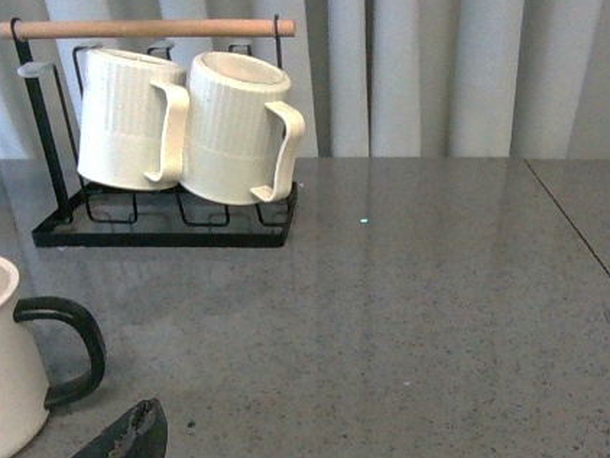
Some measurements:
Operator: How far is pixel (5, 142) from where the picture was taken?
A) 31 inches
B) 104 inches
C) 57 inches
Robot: A)
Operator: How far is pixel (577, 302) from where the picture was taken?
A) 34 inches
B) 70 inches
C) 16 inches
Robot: C)
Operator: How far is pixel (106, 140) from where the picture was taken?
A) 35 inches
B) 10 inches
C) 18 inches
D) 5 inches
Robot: C)
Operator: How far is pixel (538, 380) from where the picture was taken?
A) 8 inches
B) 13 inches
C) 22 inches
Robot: B)
